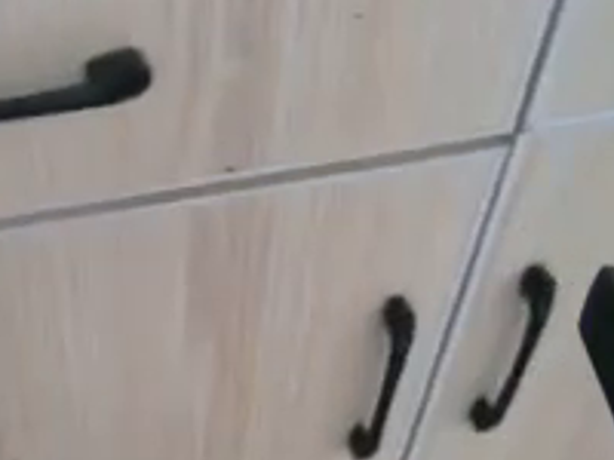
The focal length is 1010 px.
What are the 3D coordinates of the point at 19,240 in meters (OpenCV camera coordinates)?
(-0.118, 0.004, 0.401)

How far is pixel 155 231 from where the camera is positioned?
42.7cm

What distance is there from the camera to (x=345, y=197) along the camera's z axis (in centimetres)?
45.7

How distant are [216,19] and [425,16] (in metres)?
0.084

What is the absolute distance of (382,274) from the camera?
0.514 m

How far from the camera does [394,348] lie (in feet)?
1.834

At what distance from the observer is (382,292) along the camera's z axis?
1.727 feet

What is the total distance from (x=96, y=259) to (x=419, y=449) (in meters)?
0.331

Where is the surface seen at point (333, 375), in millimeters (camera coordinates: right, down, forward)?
(13, 83, 574)

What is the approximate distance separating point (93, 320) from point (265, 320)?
9.2cm

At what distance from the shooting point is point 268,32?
0.372 metres

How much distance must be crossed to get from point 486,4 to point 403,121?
57mm

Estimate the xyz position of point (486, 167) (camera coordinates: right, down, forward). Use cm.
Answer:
(7.8, -2.7, 48.2)

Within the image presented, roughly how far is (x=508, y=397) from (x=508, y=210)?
16.5 cm

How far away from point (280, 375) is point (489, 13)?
23.1 centimetres

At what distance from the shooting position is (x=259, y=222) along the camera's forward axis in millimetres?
448

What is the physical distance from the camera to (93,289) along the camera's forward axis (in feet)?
1.449

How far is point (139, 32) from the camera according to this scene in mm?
349
